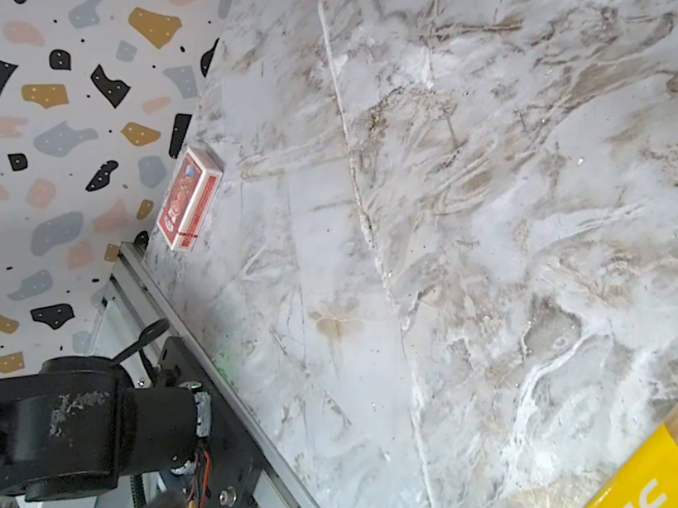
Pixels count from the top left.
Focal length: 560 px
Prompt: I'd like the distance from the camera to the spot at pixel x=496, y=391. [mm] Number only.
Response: 305

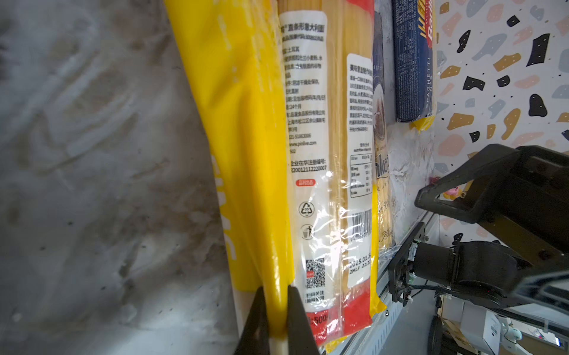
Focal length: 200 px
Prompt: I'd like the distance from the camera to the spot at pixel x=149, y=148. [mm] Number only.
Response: 101

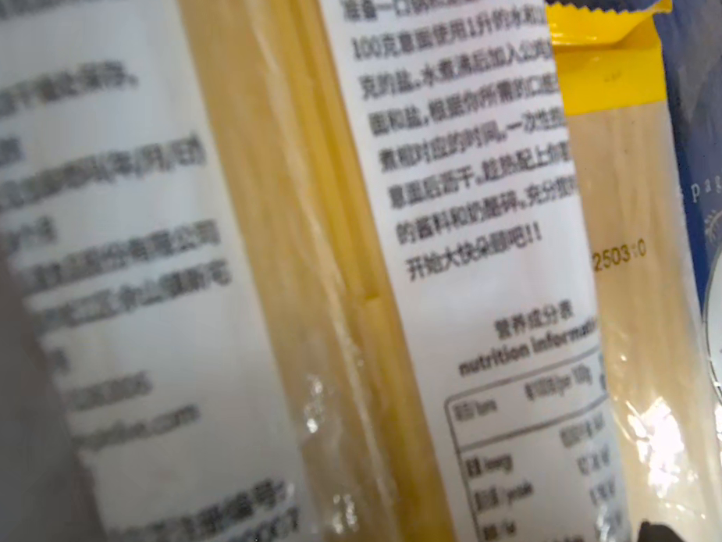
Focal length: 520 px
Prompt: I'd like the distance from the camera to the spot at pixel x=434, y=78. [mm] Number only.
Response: 68

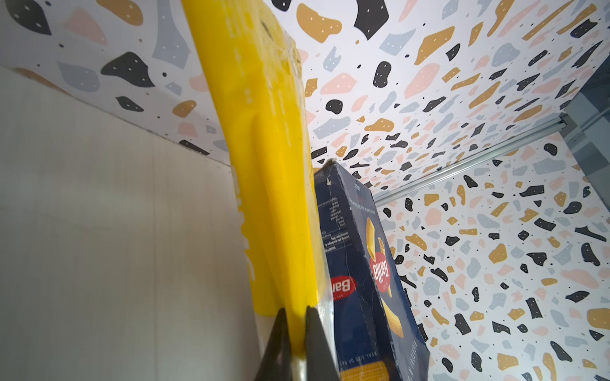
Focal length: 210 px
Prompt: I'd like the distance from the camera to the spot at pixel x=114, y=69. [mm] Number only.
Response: 225

